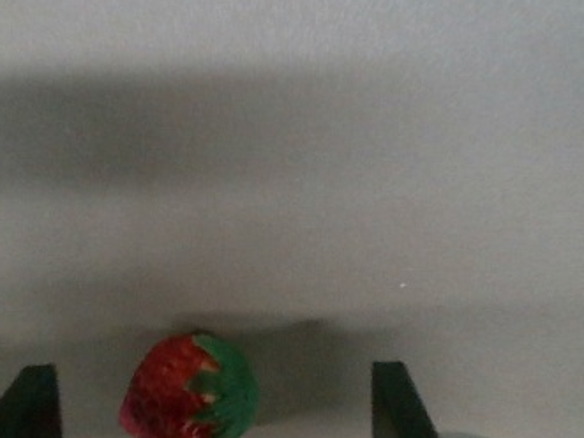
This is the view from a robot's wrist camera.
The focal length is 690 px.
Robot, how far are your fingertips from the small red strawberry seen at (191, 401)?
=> 0.4in
